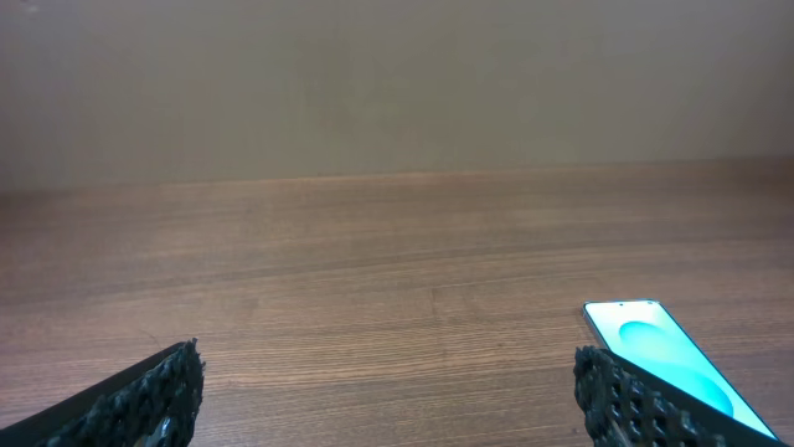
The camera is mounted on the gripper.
Tell me how far the end effector's fingertips are from the phone. [centimetres] Reply in plain English.
The gap is 31.4cm.
